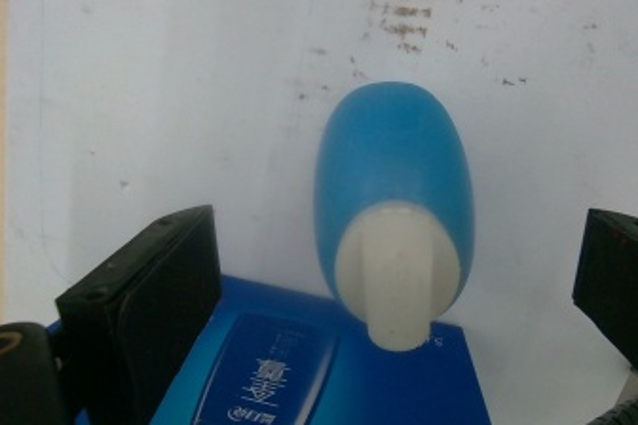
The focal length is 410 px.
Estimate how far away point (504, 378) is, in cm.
32.9
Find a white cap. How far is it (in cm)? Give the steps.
Pixel: (399, 279)
Edges: (349, 310), (446, 234)
Apparent span = √((446 - 349)² + (310 - 234)²) = 123 px
Actual span ≈ 3.2 cm
Depth = focal length · actual span / apparent span = 410 · 3.2 / 123 = 10.7 cm
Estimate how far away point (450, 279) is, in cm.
10.8
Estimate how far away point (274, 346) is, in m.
0.247
